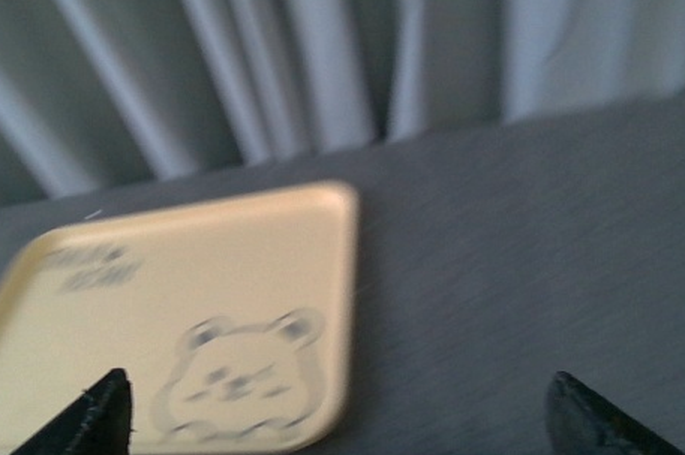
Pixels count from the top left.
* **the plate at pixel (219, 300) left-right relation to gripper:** left
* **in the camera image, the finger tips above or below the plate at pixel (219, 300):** below
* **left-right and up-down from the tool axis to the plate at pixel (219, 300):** left: 6.1 cm / down: 17.8 cm
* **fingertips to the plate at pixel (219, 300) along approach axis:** 28.5 cm
